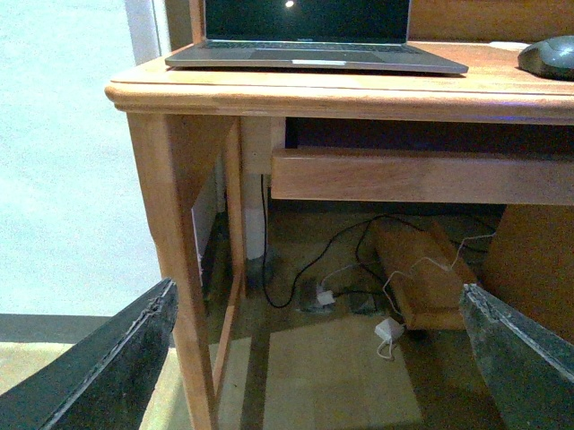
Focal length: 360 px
Prompt: Q: distance between the desk leg near [175, 243] and the surface at [304, 139]?
Response: 17.9 cm

Prompt: Who's closer to the camera, the surface at [261, 235] or the desk leg near [175, 243]?
Response: the desk leg near [175, 243]

Prompt: Is the surface at [265, 305] or the surface at [304, 139] the nearer one?
Response: the surface at [304, 139]

Prompt: So how far is the surface at [265, 305] from the surface at [276, 321]?
Response: 6.9 cm

Prompt: Which would the camera see as farther away: the surface at [13, 108] or the surface at [276, 321]?
Response: the surface at [276, 321]

Prompt: the depth at the surface at [346, 191]?
Response: 35.0 cm

